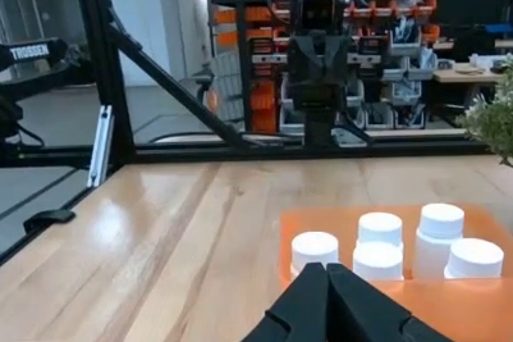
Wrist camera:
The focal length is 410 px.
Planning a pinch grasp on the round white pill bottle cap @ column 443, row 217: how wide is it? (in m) Looks like 0.033 metres.
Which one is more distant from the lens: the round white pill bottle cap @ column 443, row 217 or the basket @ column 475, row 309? That's the round white pill bottle cap.
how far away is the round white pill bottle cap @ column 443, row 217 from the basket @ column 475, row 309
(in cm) About 8.3 centimetres apart.
